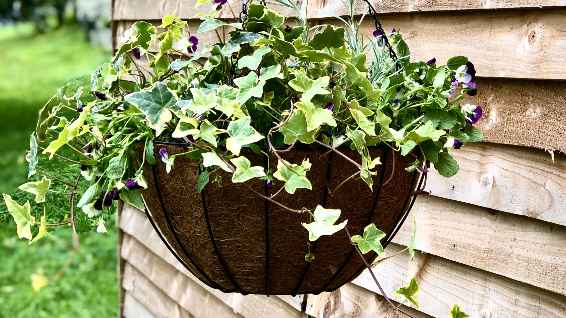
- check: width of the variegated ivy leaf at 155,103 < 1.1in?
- no
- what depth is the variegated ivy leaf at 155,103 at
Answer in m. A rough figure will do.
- about 1.31m
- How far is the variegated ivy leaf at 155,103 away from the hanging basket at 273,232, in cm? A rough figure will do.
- about 21cm
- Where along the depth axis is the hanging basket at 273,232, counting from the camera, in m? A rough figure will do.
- about 1.35m
